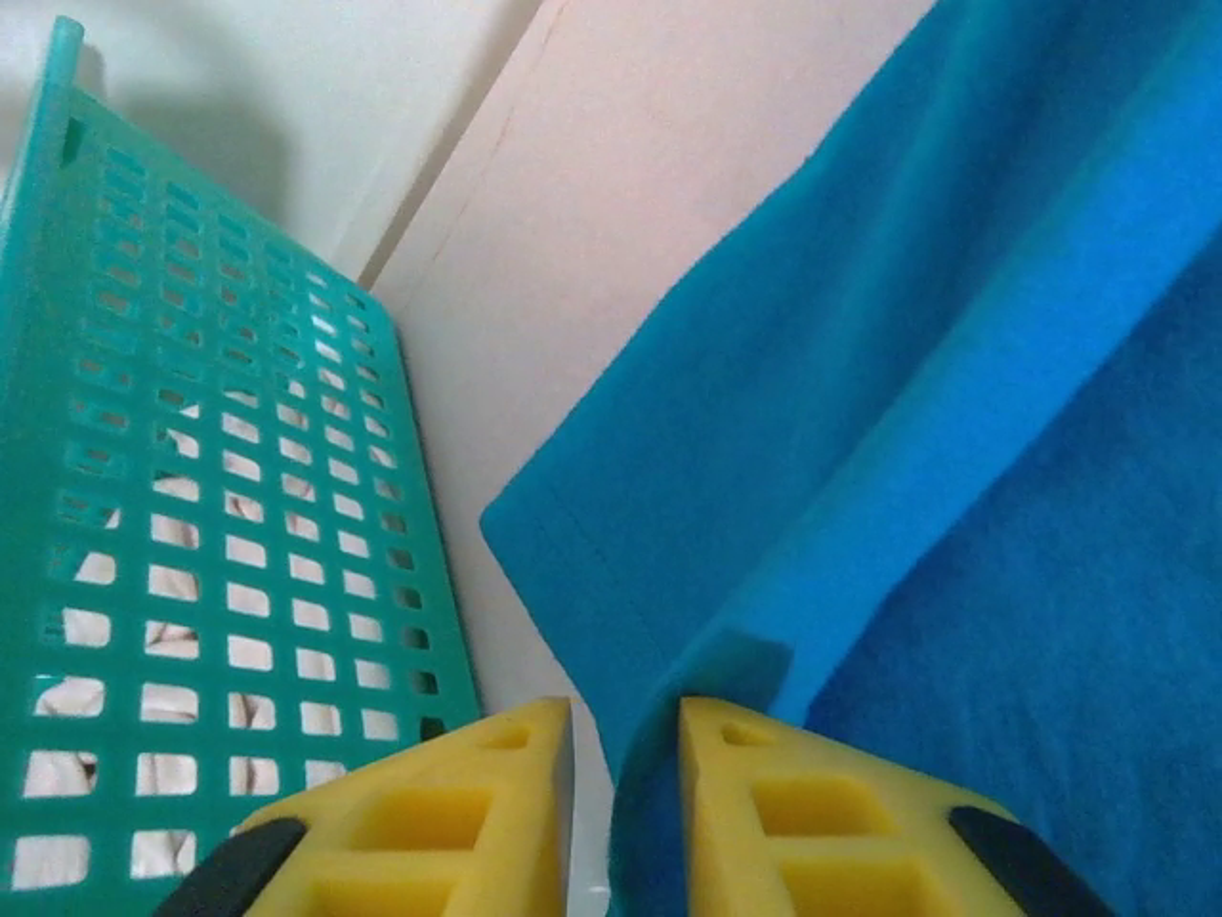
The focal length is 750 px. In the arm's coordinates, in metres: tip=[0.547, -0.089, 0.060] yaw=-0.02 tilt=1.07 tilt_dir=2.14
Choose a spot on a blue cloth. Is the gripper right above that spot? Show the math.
Blue cloth: pixel (833, 425)
Spot straight below the gripper: (638, 737)
Offset right in the image ≈ 0.023 m
Offset up in the image ≈ 0.040 m
Image right, in the arm's axes = (cos(yaw), sin(yaw)) = (cos(-0.02), sin(-0.02)) = (1.000, -0.020)
Image up, in the arm's axes = (-sin(yaw), cos(yaw)) = (0.020, 1.000)
Move = offset right × image right + offset up × image up = 0.023 × (1.000, -0.020) + 0.040 × (0.020, 1.000) = (0.024, 0.040) m
New position = tip + move = (0.547, -0.089) + (0.024, 0.040) = (0.571, -0.049) m
Distance to move = √(0.024² + 0.040²) = 0.047 m
Lined up (within 0.02 m)? 0.047 ≥ 0.02, so no
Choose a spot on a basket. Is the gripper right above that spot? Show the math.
Basket: pixel (201, 383)
Spot straight below the gripper: (638, 737)
Offset right in the image ≈ -0.083 m
Offset up in the image ≈ 0.067 m
Image right, in the arm's axes = (cos(yaw), sin(yaw)) = (cos(-0.02), sin(-0.02)) = (1.000, -0.020)
Image up, in the arm's axes = (-sin(yaw), cos(yaw)) = (0.020, 1.000)
Move = offset right × image right + offset up × image up = -0.083 × (1.000, -0.020) + 0.067 × (0.020, 1.000) = (-0.082, 0.069) m
New position = tip + move = (0.547, -0.089) + (-0.082, 0.069) = (0.465, -0.020) m
Distance to move = √((-0.082)² + 0.069²) = 0.107 m
Lined up (within 0.02 m)? 0.107 ≥ 0.02, so no
